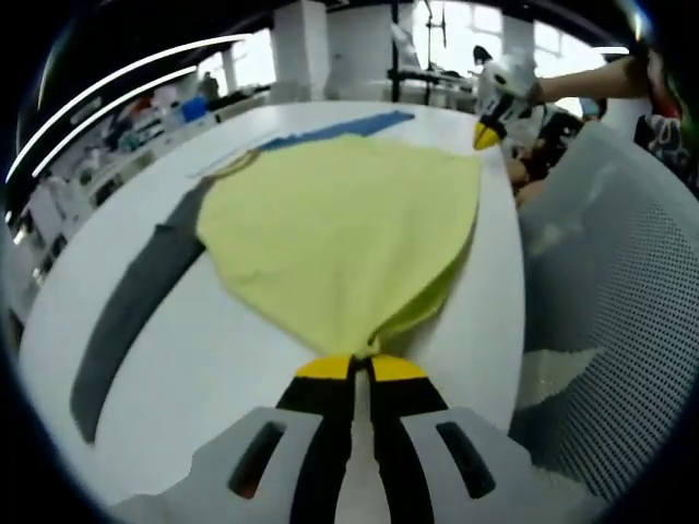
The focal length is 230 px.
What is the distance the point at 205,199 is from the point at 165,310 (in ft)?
0.644

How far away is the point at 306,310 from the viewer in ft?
0.529

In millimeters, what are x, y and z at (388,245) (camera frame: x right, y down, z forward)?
(25, -10, 201)

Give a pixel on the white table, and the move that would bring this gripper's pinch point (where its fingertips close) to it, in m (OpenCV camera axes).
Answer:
(208, 382), offset (-0.103, 0.038, -0.005)

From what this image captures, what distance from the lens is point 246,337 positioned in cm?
14.6

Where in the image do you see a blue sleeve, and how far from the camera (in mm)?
[333,129], 484 mm

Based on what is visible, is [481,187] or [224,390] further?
[481,187]

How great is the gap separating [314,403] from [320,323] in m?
0.085

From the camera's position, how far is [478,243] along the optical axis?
202 millimetres

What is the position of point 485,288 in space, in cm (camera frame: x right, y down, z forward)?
(10.2, 2.6, 16.7)

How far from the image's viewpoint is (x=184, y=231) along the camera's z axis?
0.777 feet

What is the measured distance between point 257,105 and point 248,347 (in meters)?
3.009

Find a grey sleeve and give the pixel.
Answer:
(137, 300)

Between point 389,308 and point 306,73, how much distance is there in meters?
4.478

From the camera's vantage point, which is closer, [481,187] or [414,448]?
[414,448]

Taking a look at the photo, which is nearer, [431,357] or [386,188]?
[431,357]

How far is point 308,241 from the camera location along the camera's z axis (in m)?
0.209

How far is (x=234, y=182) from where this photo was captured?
0.317 meters

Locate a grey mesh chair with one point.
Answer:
[617,284]

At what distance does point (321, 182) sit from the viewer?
290 mm

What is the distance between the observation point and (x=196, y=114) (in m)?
1.695
